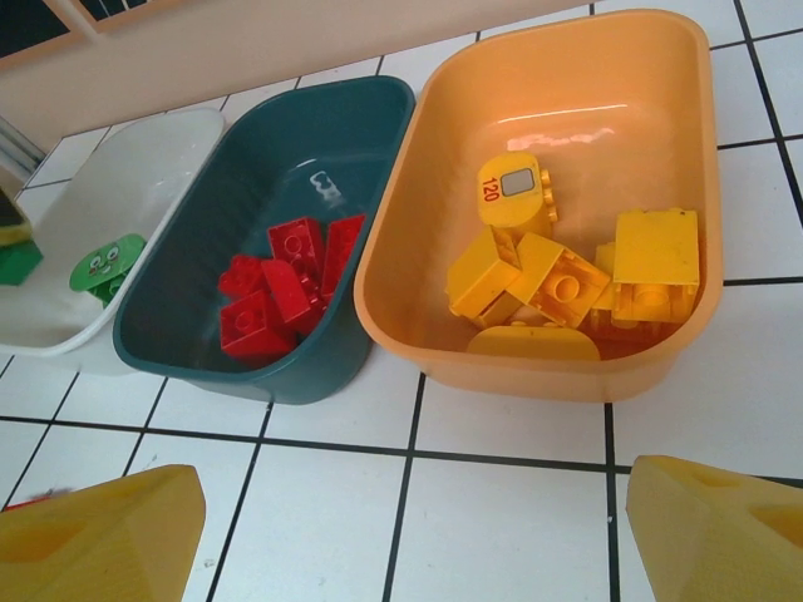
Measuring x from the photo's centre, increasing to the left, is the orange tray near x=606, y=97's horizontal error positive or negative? negative
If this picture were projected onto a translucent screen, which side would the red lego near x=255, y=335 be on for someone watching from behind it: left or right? right
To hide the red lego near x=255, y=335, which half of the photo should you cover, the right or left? left
